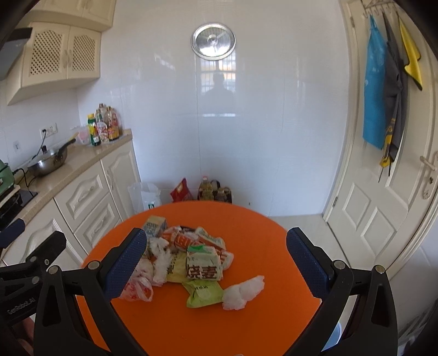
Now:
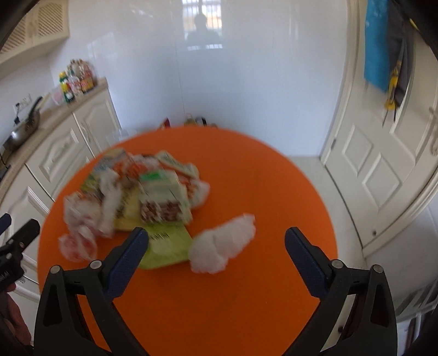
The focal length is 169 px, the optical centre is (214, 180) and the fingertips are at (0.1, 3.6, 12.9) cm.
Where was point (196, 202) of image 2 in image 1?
[225, 266]
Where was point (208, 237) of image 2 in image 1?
[236, 288]
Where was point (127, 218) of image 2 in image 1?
[174, 273]
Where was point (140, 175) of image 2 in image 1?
[186, 246]
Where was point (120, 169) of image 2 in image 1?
[169, 238]
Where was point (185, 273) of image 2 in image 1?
[219, 310]
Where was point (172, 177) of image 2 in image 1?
[212, 250]
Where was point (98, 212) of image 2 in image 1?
[150, 267]
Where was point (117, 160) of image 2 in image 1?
[161, 228]
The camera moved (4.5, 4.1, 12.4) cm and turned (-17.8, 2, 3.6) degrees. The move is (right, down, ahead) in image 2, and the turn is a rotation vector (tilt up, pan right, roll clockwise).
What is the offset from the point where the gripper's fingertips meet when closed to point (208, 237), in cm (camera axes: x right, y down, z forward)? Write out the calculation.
In image 1: (236, 288)
Lens distortion: too large to triangulate
Depth by eye ~ 17.9 cm
Right of the camera ~ -0.7 cm
Down from the camera ~ 6.4 cm
Offset = (right, down, depth) - fingertips = (-0.7, 6.4, 17.9) - (0.1, 3.6, 12.9) = (-0.8, 2.8, 5.0) cm
Between the fingers? no
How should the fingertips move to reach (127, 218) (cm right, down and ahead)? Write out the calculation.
In image 1: (174, 273)
Lens distortion: too large to triangulate
Depth by eye ~ 22.0 cm
Right of the camera ~ -12.8 cm
Down from the camera ~ 5.6 cm
Offset = (right, down, depth) - fingertips = (-12.8, 5.6, 22.0) - (0.1, 3.6, 12.9) = (-12.9, 2.0, 9.1) cm
Between the fingers? no
